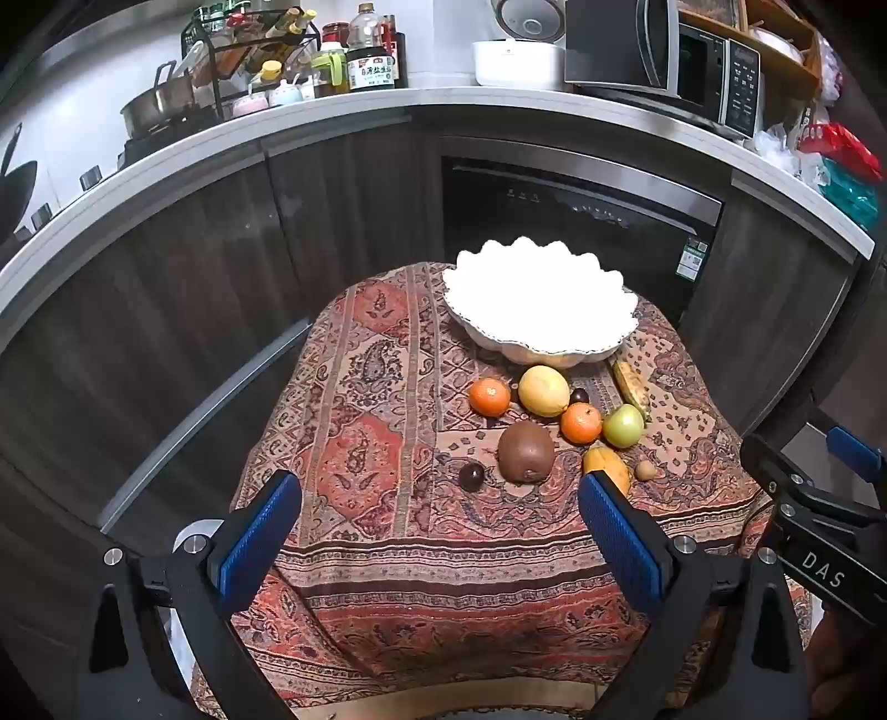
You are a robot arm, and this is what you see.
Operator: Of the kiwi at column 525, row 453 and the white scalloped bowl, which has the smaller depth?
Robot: The kiwi, by the look of it.
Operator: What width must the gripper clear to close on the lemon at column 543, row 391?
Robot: Somewhere near 60 mm.
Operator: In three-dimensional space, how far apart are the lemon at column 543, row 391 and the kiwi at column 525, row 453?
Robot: About 81 mm.
